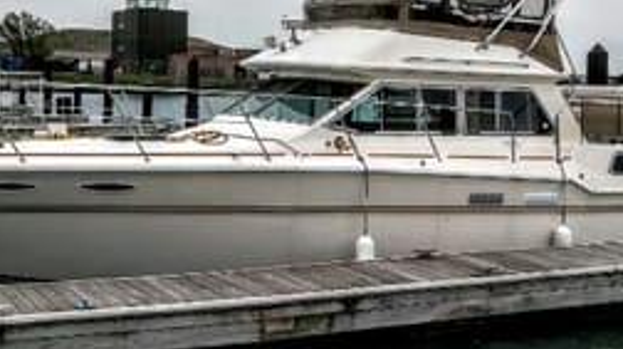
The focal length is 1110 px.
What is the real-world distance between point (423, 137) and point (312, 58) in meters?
1.72

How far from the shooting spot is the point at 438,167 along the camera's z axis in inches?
529

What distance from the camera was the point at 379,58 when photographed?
13618 mm

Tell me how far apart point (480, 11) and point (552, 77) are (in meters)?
1.31

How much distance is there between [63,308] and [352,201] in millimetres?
3847

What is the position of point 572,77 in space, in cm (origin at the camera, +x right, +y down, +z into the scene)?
(362, -134, 1528)

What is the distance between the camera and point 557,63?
14986 millimetres

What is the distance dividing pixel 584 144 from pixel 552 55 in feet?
4.32

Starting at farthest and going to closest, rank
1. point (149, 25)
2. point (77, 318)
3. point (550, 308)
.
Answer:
point (149, 25) → point (550, 308) → point (77, 318)

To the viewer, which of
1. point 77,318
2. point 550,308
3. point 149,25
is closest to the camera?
point 77,318

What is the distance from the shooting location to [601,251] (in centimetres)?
1411

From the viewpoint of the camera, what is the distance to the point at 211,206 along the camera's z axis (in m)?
12.5

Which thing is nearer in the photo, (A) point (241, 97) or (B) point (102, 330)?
(B) point (102, 330)

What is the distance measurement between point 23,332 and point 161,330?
50.6 inches

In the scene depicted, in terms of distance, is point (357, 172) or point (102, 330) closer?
point (102, 330)

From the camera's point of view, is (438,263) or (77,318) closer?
(77,318)

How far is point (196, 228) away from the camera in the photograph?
41.2 ft

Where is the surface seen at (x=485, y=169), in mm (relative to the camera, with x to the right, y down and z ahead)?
(2158, -64, 13735)

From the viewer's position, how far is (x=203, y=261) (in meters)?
12.8

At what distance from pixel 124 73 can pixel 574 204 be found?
64.6 meters

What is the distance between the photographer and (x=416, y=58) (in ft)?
45.4

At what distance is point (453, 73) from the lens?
45.9ft

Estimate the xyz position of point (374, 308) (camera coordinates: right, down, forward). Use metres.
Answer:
(0.66, 1.39, 11.76)
